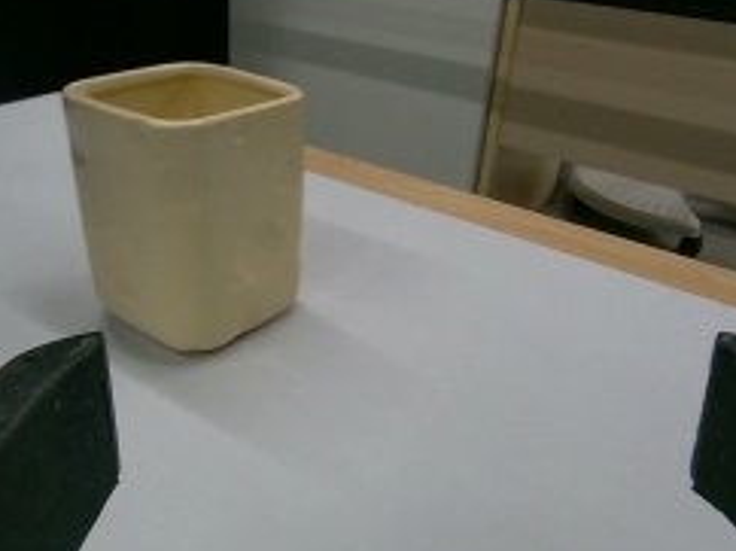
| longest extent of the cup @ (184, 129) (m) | 0.137 |
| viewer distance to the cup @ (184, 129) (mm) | 240 |
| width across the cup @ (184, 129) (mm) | 96 |
